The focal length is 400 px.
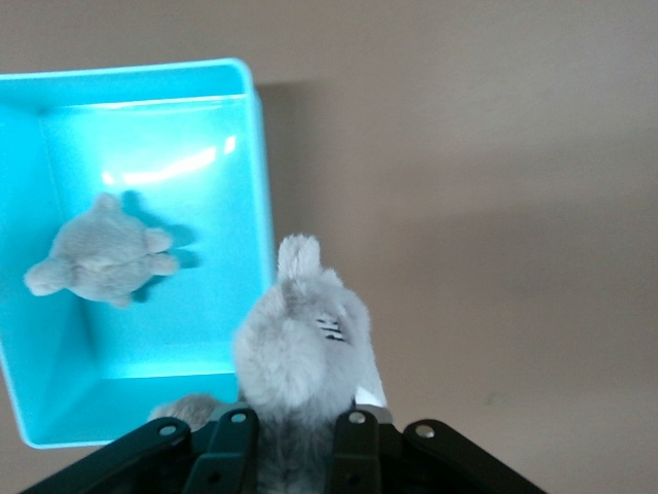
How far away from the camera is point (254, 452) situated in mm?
109

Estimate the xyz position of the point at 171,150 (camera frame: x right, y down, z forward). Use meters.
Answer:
(-0.163, -0.102, 0.401)

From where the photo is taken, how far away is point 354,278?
1.428 ft

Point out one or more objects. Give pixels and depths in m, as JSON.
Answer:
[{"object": "flat plush", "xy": [101, 255], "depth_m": 0.356}, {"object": "blue container", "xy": [165, 329], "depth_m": 0.448}, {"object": "plush toy", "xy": [300, 346], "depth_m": 0.121}]

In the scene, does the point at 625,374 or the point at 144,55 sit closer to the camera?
the point at 144,55

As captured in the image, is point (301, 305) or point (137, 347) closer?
point (301, 305)

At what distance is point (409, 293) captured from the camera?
1.445 ft

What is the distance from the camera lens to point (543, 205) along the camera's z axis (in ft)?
1.374

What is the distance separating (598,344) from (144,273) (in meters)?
0.505

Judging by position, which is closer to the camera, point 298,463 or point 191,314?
point 298,463

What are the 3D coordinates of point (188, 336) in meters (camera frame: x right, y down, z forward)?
(-0.163, 0.096, 0.450)

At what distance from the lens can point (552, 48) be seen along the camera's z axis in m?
0.382

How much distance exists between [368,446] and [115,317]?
424 millimetres

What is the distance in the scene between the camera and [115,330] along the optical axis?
447 millimetres

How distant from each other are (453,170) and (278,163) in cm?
18.0

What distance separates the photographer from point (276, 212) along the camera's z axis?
16.40 inches

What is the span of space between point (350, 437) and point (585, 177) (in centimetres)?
41.9

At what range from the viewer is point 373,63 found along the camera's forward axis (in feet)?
1.258
